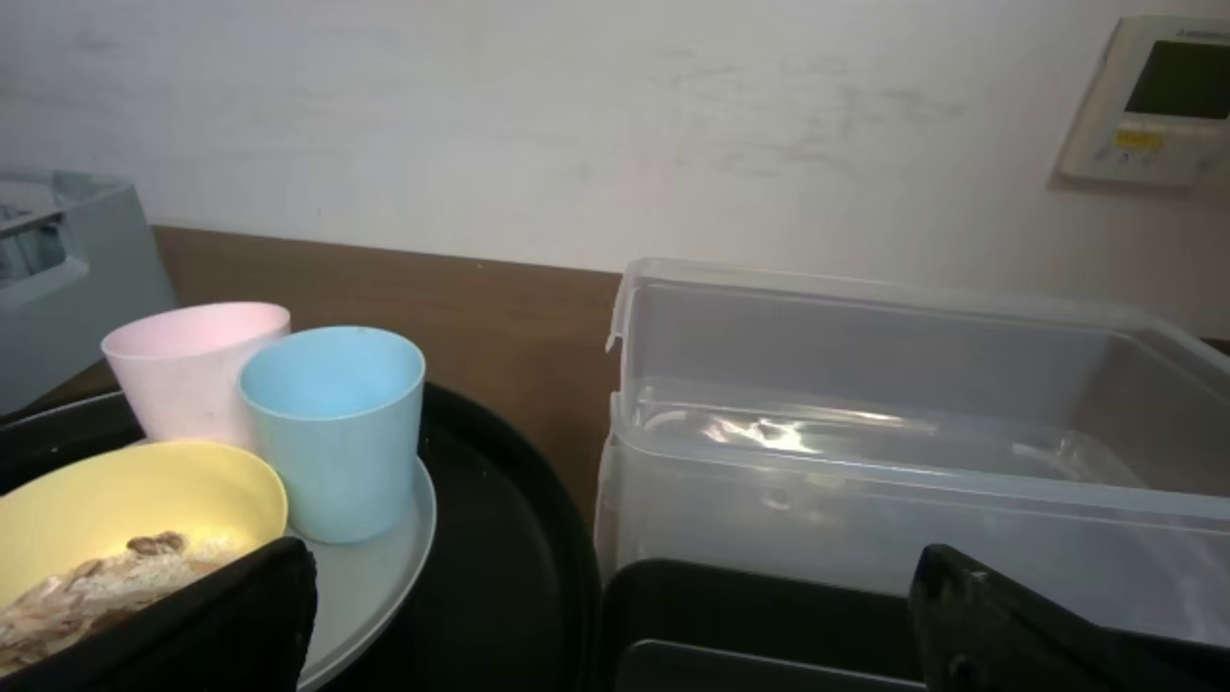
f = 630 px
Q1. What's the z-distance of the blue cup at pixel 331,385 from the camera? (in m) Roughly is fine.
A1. Depth: 0.30 m.

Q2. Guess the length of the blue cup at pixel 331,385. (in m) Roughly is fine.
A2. Maybe 0.10 m.

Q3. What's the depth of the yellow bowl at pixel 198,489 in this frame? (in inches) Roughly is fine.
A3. Estimated at 11 in.

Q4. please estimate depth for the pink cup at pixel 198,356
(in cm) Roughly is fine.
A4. Approximately 26 cm.

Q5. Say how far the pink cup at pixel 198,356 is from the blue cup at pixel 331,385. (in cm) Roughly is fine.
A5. It comes to 6 cm.

